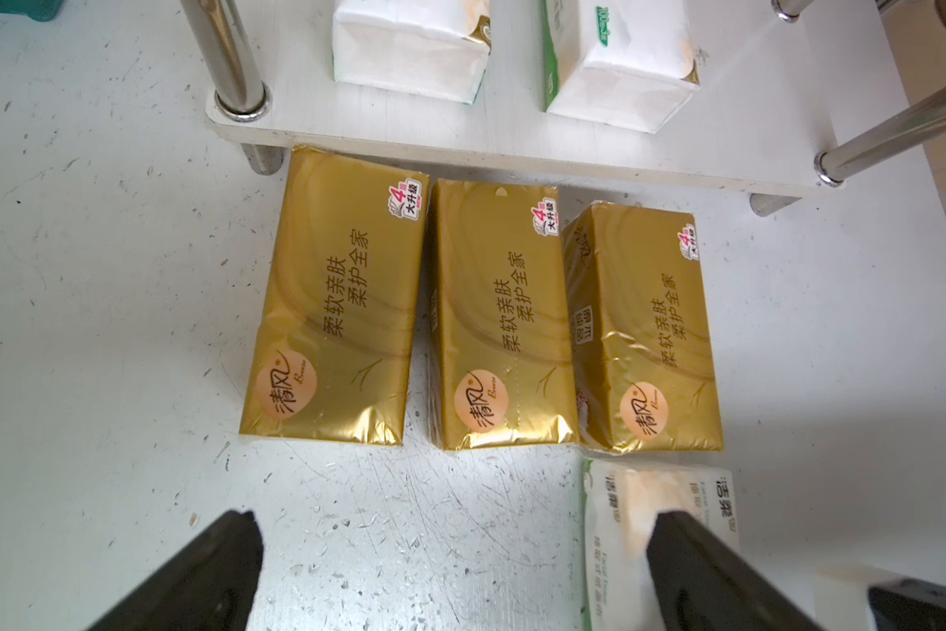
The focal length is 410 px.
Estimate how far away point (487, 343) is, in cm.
23.9
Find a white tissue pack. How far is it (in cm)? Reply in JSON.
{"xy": [411, 28], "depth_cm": 22.5}
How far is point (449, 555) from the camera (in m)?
0.275
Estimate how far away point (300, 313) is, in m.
0.218
